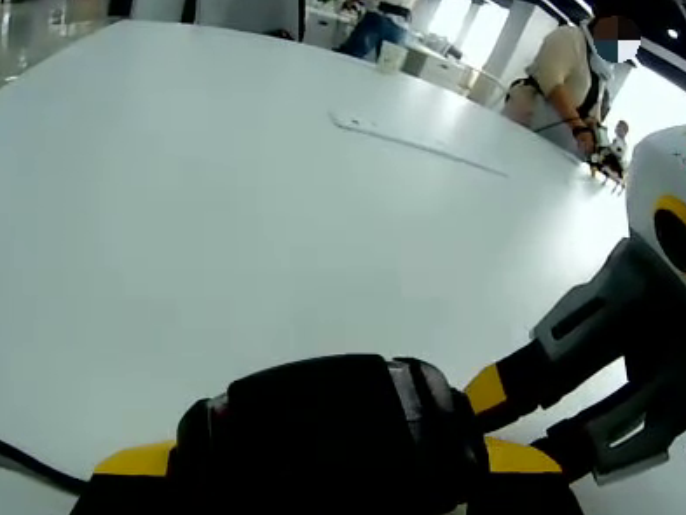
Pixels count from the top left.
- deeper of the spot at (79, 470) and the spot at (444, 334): The spot at (444, 334)
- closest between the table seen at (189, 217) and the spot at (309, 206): The table seen at (189, 217)
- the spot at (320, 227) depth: 27 cm
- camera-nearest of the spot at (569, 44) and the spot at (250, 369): The spot at (250, 369)
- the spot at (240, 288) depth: 20 cm
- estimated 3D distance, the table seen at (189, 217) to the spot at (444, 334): 18 cm
